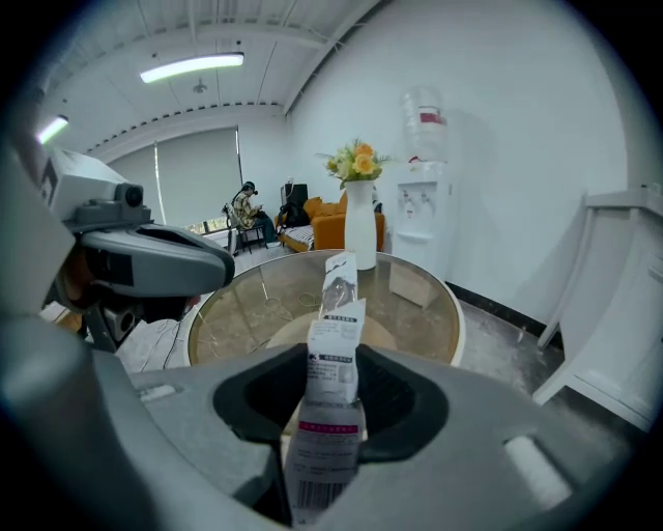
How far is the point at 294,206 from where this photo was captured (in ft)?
6.854

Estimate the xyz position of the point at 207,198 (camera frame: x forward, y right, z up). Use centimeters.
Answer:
(244.6, -247.0, 133.5)

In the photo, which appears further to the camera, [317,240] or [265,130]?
[265,130]

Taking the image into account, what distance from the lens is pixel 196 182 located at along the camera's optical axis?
2.227m

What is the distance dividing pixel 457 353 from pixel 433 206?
0.785 meters

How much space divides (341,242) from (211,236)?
9.306ft

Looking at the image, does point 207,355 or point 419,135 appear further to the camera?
point 419,135

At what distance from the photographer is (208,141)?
6.798 feet

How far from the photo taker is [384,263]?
479mm

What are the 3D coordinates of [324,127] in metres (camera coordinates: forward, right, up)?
(1.749, -0.116, 1.942)

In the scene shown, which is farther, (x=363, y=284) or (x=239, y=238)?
(x=239, y=238)

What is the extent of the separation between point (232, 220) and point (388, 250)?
2371 mm

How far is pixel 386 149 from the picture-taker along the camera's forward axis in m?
1.148

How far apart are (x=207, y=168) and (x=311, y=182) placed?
2126 mm

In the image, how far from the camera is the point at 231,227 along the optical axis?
2290 mm

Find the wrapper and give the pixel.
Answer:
(337,311)

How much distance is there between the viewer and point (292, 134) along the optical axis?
260.7 cm

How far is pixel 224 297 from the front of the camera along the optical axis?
1.279 feet
